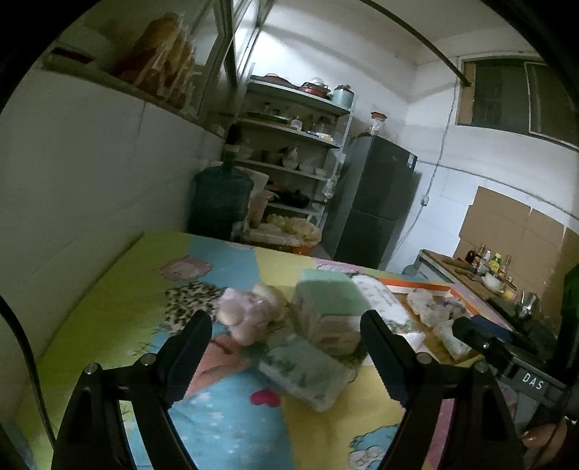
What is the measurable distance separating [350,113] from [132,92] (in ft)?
6.546

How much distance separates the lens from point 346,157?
7.028ft

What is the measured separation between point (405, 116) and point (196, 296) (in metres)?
3.025

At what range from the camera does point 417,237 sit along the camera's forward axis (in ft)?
6.453

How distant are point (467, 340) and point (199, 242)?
0.442 meters

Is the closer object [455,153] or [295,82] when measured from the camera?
[455,153]

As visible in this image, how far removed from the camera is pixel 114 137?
209 mm

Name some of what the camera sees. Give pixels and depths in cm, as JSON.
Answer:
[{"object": "plush toy", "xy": [250, 314], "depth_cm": 20.7}, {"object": "tissue pack", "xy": [308, 372], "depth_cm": 17.6}]

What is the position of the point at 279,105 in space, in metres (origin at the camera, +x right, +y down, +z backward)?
(-0.075, -1.472, -1.866)

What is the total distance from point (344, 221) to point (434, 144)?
1330mm

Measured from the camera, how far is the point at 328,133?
2.001 m

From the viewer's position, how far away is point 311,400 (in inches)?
6.30

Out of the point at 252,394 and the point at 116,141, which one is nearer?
the point at 252,394

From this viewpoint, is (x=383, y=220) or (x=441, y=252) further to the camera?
(x=383, y=220)

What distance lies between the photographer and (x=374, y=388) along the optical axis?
20.0 cm

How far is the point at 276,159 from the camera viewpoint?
1.911 m

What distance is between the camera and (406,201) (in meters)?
2.121

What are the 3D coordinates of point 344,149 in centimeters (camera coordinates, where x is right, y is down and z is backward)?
(62.8, -113.4, -221.0)
